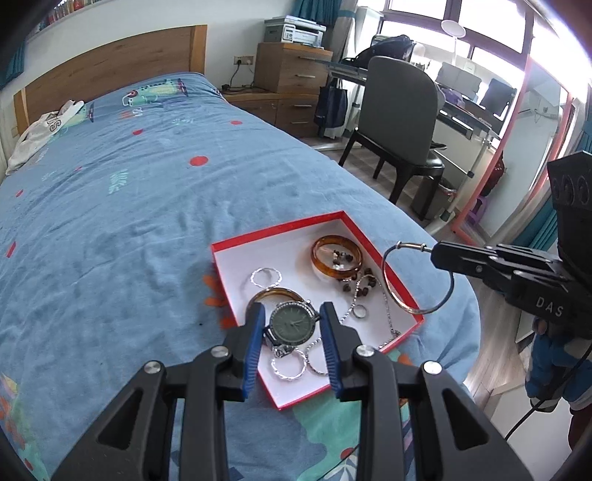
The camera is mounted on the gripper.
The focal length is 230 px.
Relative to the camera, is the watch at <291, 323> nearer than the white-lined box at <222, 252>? Yes
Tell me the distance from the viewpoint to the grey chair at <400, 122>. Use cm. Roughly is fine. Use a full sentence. In this image, the depth of the grey chair at <400, 122> is roughly 81 centimeters.
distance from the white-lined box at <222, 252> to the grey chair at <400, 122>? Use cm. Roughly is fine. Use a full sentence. The direct distance between the white-lined box at <222, 252> and the grey chair at <400, 122> works out to 96 centimeters.
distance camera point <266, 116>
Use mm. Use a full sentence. Along the camera's viewing axis, point <266, 116> is 1497 millimeters out.
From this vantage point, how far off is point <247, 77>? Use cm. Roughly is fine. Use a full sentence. Point <247, 77> is at a depth of 150 centimeters.
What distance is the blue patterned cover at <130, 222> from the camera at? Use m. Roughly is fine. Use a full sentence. The blue patterned cover at <130, 222> lies at roughly 0.31 meters from the camera.
